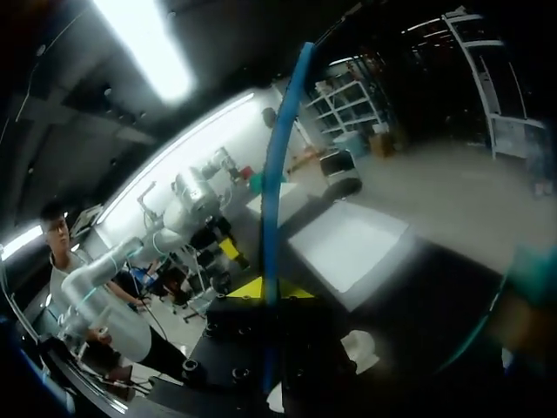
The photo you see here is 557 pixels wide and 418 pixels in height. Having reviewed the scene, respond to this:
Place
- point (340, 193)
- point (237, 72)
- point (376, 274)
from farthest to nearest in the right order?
1. point (237, 72)
2. point (340, 193)
3. point (376, 274)

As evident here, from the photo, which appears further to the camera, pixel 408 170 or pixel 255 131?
pixel 255 131

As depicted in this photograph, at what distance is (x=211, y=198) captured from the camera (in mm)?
492

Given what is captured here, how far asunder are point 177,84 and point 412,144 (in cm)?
399.1

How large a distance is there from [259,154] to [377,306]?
14.473 ft

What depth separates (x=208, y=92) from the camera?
380.0cm

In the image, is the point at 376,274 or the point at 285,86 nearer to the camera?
the point at 376,274

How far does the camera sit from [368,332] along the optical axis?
0.337 m

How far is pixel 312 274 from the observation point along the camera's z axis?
63.6cm

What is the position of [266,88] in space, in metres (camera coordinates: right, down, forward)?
(-0.159, -3.228, 4.122)

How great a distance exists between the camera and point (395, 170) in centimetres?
215.3

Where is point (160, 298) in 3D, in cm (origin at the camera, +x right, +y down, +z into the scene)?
(-235.2, 185.0, 301.4)

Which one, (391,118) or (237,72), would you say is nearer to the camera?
(391,118)

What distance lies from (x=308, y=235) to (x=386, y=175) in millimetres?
2179

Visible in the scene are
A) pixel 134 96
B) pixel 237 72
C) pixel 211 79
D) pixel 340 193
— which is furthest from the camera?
pixel 237 72

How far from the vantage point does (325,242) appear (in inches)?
24.53

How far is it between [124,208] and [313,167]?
5262mm

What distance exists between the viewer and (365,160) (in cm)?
304.2

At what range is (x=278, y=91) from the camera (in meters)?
4.206

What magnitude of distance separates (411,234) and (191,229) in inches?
25.79

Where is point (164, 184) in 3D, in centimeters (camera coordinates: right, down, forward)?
(-270.9, -64.8, 403.1)

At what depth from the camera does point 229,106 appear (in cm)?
397.7

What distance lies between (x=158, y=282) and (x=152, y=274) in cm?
14.6
